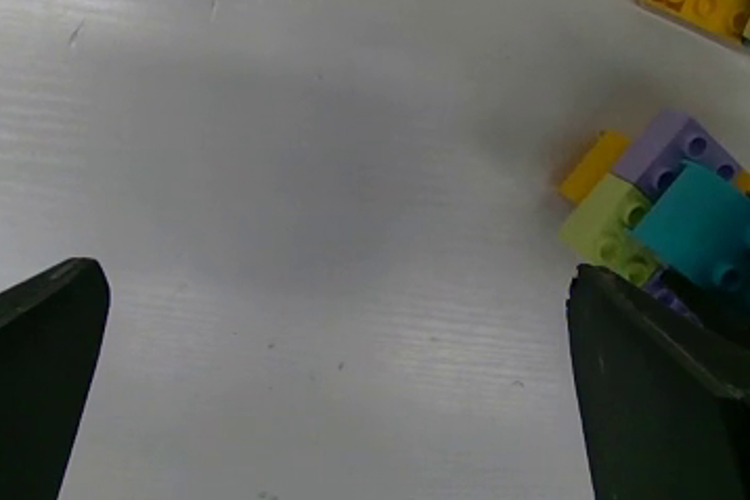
<question>How far does the yellow lego seen at (610, 145) sit to either side of the jaws? Use a full sentence.</question>
<answer>I need to move sideways to line up with the yellow lego seen at (610, 145), and the move is 10.6 centimetres to the right.</answer>
<question>What's the approach distance from the fingertips to the yellow lego seen at (610, 145)? Use a full sentence.</question>
<answer>Only counting the approach direction, the yellow lego seen at (610, 145) is forward of the fingertip plane by 14.0 centimetres.</answer>
